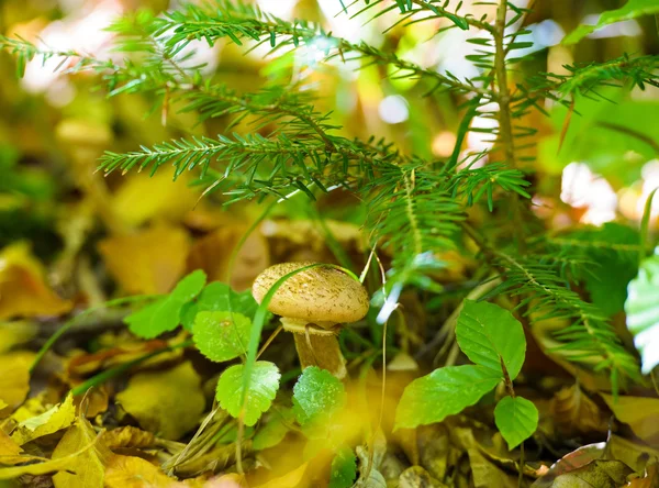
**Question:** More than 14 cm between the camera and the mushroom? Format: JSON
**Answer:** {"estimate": true}

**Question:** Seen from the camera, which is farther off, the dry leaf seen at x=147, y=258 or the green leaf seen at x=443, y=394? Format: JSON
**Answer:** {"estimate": "dry leaf"}

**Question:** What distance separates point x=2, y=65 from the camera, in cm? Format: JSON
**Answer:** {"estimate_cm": 78.3}

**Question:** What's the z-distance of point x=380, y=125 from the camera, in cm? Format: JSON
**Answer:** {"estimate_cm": 70.7}

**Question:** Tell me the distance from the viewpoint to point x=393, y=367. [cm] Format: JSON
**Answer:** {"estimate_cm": 40.0}

